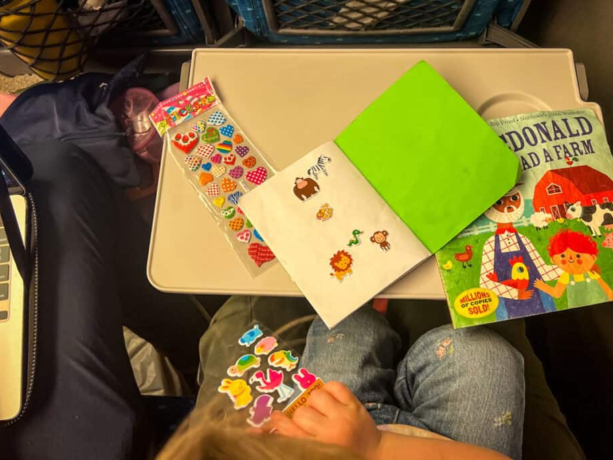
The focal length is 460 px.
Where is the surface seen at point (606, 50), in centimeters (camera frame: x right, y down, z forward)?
(47, -28, 72)

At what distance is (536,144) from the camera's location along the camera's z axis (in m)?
0.59

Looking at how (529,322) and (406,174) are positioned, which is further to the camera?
(529,322)

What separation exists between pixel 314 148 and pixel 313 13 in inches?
11.2

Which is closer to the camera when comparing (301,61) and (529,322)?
(301,61)

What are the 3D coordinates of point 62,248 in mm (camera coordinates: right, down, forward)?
(-350, 27, 666)

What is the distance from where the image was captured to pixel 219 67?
680 mm

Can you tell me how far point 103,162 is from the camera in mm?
930

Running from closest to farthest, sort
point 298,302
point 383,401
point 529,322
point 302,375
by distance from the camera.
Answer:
point 302,375
point 383,401
point 298,302
point 529,322

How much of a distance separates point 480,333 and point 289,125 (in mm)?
392

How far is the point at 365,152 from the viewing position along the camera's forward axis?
60 cm

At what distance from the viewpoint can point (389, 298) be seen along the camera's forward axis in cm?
56

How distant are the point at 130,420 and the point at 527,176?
60 centimetres

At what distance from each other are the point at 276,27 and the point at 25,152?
0.46 m

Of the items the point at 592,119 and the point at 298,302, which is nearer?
the point at 592,119

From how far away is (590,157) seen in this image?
579 mm

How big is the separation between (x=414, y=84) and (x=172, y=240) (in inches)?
14.8

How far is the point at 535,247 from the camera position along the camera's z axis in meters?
0.55

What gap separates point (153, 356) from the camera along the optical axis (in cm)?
107

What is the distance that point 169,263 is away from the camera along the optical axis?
23.4 inches

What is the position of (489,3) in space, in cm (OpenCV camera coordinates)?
(29, -36, 74)

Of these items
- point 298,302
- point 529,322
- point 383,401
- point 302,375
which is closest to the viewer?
point 302,375

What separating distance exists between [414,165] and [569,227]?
0.20 meters
